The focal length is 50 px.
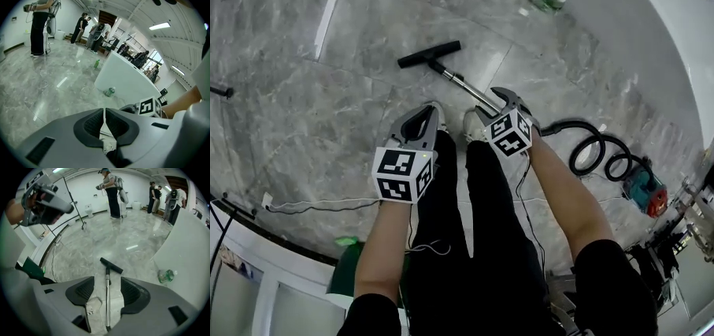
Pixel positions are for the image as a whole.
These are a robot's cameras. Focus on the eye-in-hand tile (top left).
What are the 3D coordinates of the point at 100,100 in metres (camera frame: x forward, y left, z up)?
(0.726, 0.067, -0.242)

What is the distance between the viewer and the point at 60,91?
20.33 inches

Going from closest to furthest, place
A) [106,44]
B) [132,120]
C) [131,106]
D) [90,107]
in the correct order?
[132,120], [131,106], [90,107], [106,44]

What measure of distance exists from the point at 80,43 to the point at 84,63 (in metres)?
2.83

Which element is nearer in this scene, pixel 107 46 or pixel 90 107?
pixel 90 107

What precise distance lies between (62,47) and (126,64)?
2083 millimetres

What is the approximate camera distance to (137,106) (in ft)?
0.61

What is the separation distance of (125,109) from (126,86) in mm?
578

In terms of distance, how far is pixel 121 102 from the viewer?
35.95 inches

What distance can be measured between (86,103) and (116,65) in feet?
1.93

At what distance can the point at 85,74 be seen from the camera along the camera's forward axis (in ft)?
3.06

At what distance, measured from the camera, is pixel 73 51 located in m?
1.41

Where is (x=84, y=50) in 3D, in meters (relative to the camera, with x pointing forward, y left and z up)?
(1.885, 0.878, 1.418)

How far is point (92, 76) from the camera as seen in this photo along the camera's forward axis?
1002 mm

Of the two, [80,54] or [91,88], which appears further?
[80,54]

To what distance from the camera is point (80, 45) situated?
217.6 cm

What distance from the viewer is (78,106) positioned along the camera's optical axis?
52.1 centimetres
